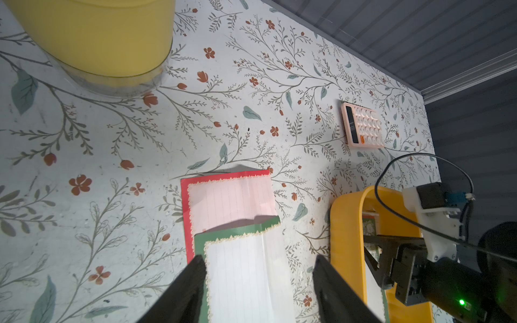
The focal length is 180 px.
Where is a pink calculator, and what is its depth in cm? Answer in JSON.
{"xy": [361, 120], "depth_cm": 37.9}
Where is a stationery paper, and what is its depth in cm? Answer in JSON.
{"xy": [223, 199], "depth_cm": 22.5}
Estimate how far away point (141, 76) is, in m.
0.170
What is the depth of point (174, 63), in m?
0.231
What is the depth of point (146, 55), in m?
0.152
